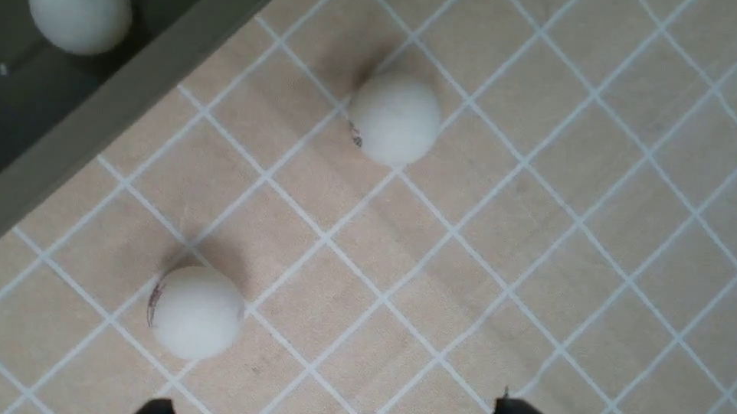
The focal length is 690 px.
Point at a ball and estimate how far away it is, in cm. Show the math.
Location: (394, 109)
Endpoints: (353, 98), (436, 139)
Size in pixels = sqrt((436 - 353)^2 + (139 - 98)^2) = 93 px
True size: about 3.9 cm
Depth = focal length * true size / size in pixels = 690 * 3.9 / 93 = 28.9 cm
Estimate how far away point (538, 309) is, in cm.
33.3
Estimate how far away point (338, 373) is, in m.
0.321
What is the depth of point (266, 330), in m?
0.316
